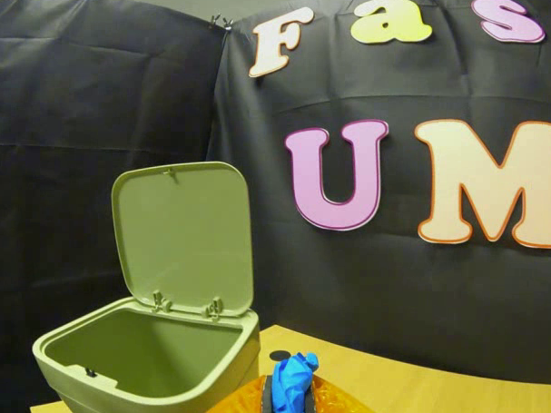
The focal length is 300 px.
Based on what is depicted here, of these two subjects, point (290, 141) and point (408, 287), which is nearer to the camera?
point (408, 287)

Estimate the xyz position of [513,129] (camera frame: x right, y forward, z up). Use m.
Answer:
(0.459, 0.439, 0.210)

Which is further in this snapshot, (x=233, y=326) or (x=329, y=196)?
(x=329, y=196)

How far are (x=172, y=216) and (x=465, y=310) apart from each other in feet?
1.819

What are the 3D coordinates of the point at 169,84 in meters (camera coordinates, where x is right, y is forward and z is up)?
(-0.383, 0.986, 0.535)

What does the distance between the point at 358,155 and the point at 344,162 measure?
0.131 feet

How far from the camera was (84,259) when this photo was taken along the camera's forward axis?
83.4 centimetres

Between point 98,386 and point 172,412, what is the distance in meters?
0.060

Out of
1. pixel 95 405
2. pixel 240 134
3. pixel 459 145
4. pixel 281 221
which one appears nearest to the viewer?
pixel 95 405

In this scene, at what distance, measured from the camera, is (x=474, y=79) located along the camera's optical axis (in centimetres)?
50.2

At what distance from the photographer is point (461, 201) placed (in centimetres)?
50.7

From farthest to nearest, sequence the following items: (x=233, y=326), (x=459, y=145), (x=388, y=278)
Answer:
(x=388, y=278), (x=459, y=145), (x=233, y=326)

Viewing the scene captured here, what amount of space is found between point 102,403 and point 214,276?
175mm

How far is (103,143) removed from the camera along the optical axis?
2.939 feet

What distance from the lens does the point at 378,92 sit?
65.6 cm

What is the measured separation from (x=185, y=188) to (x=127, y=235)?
0.333ft

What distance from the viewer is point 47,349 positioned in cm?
18.1

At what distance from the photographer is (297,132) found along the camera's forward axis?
0.803m

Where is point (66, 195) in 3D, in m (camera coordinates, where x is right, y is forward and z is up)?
(-0.676, 0.810, 0.083)

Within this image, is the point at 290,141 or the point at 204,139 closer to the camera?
the point at 290,141

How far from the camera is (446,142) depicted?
535 mm

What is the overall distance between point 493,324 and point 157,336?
0.587 meters

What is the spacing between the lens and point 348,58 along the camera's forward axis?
0.722 metres
